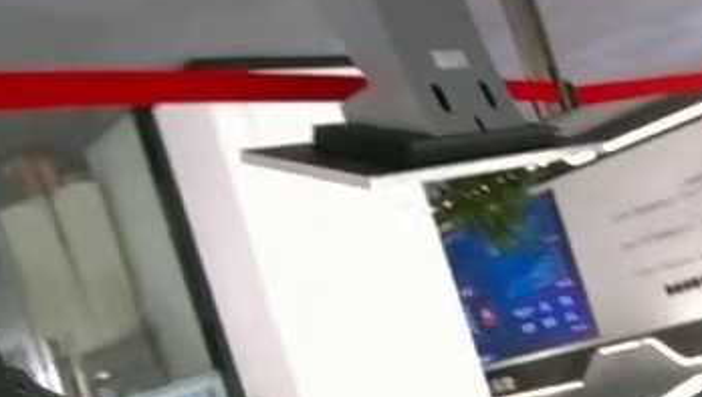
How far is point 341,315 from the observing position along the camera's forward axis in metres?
3.647

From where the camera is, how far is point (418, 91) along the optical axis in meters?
1.282

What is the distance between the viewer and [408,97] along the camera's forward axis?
4.196 ft

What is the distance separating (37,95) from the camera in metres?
1.135

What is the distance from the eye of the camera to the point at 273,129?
374.5 centimetres
